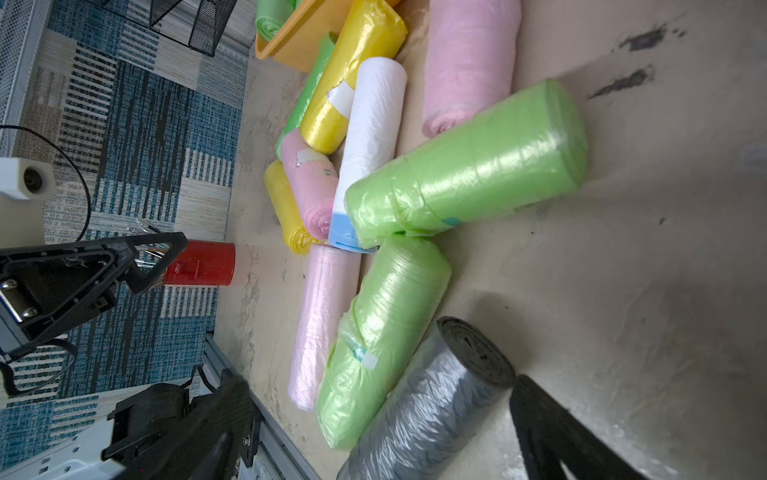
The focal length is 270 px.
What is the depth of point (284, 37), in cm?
30.0
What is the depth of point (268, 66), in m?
0.57
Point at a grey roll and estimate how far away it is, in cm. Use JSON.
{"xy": [456, 379], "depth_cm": 13.4}
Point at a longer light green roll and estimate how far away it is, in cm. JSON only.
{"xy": [509, 161], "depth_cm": 12.1}
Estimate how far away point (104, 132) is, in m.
0.58
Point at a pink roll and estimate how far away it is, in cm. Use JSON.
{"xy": [472, 29], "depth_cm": 14.7}
